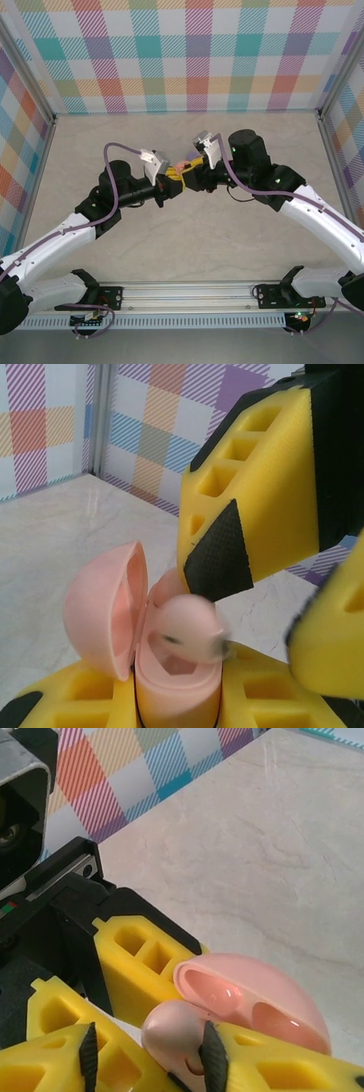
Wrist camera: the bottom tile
Prompt: How far apart are the fingertips and the pale pink earbud at (172, 1039)? (in centimetres)
Response: I'd put it at 0.8 centimetres.

